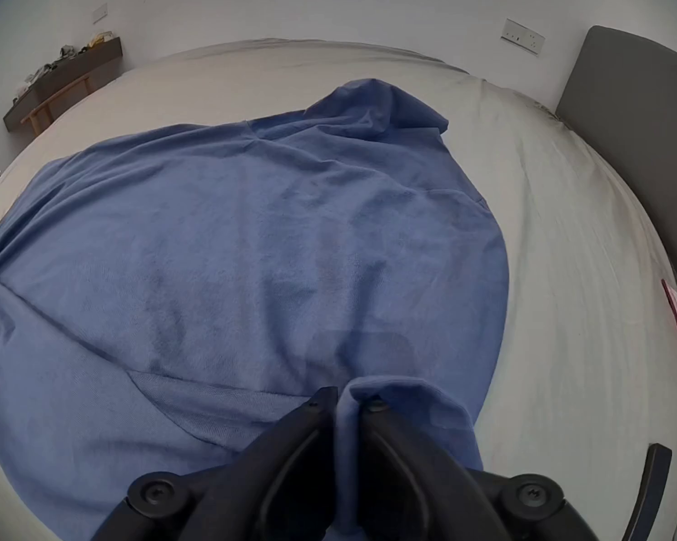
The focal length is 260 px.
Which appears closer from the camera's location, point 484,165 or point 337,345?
point 337,345

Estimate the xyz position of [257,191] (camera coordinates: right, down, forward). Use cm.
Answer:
(-5.8, -5.7, 17.4)

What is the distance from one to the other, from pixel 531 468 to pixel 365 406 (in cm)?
11.4

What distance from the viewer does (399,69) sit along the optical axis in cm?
50.9

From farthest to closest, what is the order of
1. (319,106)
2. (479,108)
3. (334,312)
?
(479,108)
(319,106)
(334,312)

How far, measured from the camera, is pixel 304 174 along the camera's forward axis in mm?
186

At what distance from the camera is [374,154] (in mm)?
205

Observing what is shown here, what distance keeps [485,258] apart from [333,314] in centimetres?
11.2

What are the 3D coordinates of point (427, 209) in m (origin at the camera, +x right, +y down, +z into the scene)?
(0.065, -0.045, 0.177)

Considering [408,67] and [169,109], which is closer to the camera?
[169,109]

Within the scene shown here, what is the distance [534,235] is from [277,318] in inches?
8.86

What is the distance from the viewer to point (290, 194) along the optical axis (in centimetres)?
17.3

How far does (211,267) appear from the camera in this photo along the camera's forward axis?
0.455ft

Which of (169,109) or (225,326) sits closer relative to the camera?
(225,326)

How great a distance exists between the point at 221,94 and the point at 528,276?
1.533ft

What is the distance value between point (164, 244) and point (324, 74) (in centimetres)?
44.5

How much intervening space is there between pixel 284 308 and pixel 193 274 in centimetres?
6.0

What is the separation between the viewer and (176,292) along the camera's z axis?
128mm

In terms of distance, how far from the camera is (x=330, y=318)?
4.90 inches

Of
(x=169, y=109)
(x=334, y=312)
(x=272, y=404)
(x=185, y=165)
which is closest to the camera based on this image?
(x=272, y=404)

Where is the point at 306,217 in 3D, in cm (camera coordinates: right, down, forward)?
(-2.0, -3.4, 16.1)

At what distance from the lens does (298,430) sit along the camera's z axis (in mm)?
71

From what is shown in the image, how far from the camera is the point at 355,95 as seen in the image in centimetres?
22.1
